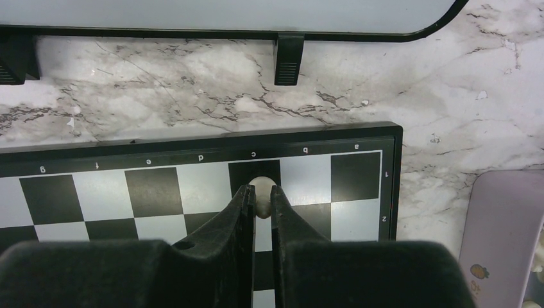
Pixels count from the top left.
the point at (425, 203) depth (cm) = 20.3
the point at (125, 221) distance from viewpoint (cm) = 17.7
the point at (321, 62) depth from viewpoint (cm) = 17.4
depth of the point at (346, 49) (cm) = 17.2
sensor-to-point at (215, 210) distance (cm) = 17.8
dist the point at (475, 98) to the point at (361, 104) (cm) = 7.8
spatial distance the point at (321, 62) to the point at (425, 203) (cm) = 12.8
